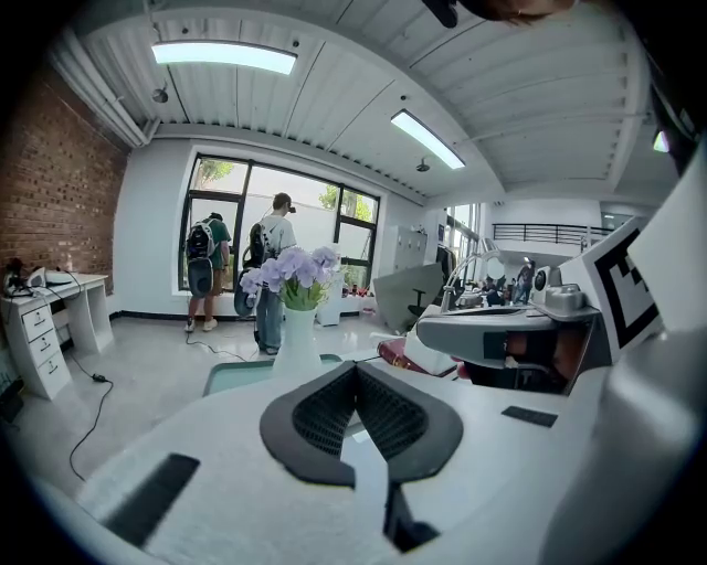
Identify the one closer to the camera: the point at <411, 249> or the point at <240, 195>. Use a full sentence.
Of the point at <411, 249> and the point at <240, 195>, the lower depth value goes to the point at <240, 195>.
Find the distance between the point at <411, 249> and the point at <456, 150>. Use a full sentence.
distance from the point at <411, 249> to the point at <456, 150> is roughly 1.88 meters
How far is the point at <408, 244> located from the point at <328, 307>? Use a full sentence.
The segment joining the point at <408, 244> and the point at <328, 307> has a length of 1.90 meters.
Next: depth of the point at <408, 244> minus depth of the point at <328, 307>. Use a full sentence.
The additional distance from the camera to the point at <408, 244>, beyond the point at <328, 307>, is 0.54 meters.
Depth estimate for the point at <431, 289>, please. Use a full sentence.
From the lens, the point at <431, 289> is about 2.88 meters away.
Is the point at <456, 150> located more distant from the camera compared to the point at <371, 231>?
Nope
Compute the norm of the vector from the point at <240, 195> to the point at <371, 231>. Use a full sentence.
The distance separating the point at <240, 195> and the point at <371, 231> is roughly 2.58 meters.
